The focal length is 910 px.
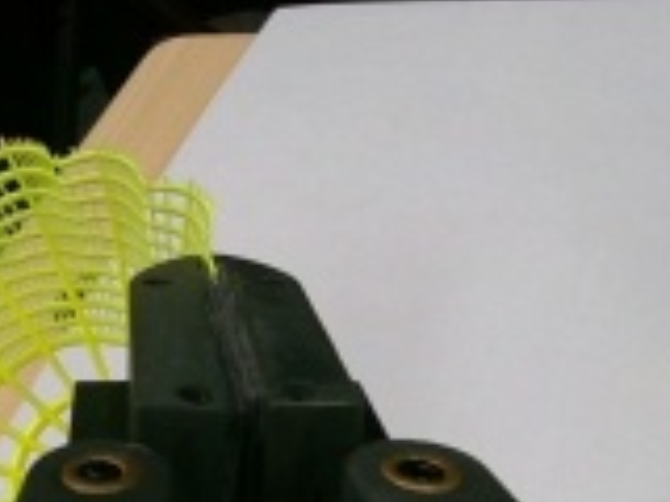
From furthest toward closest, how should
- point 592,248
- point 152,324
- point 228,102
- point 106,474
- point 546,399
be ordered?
1. point 228,102
2. point 592,248
3. point 546,399
4. point 152,324
5. point 106,474

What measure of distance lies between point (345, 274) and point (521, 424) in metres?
0.115

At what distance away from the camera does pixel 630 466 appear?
14.02 inches

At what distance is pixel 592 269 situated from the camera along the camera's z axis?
424 mm

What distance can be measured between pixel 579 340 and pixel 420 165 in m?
0.135

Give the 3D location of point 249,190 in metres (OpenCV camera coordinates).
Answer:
(-0.048, -0.033, 0.502)

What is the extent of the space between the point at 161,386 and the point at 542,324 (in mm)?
336

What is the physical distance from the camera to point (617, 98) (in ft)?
1.634

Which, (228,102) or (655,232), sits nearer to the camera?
(655,232)

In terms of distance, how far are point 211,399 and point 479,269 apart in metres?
0.356

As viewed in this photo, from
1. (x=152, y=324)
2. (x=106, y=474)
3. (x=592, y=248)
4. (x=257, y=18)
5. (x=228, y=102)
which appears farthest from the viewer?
(x=257, y=18)

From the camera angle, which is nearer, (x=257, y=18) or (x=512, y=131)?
(x=512, y=131)

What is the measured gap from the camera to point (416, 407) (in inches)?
15.29

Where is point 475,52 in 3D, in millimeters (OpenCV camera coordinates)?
(74, -110, 548)

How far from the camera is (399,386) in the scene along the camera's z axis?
0.396 m

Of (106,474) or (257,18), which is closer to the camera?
(106,474)

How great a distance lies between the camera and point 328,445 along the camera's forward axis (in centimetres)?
8.6

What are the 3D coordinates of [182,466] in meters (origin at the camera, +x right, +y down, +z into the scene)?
(-0.014, 0.020, 0.084)

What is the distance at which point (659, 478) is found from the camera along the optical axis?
35.1 cm

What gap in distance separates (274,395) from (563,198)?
38.7cm

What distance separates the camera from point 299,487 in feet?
0.280

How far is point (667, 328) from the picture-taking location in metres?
0.397

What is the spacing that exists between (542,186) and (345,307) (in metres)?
0.112
